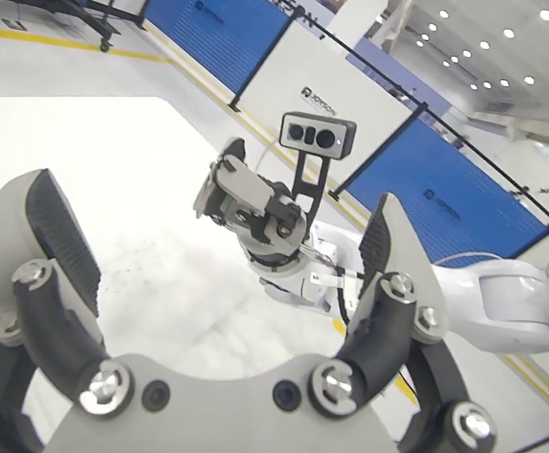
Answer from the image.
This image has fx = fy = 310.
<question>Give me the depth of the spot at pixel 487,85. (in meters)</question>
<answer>Depth: 5.95 m.</answer>
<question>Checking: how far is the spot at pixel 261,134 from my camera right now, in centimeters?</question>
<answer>Roughly 321 cm from the viewpoint.</answer>
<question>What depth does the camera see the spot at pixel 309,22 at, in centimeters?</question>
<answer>About 271 cm from the camera.</answer>
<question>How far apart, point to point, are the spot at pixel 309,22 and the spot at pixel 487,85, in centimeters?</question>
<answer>Close to 495 cm.</answer>
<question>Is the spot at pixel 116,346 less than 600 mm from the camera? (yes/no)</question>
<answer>Yes.</answer>
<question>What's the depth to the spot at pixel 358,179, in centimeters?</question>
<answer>About 323 cm.</answer>
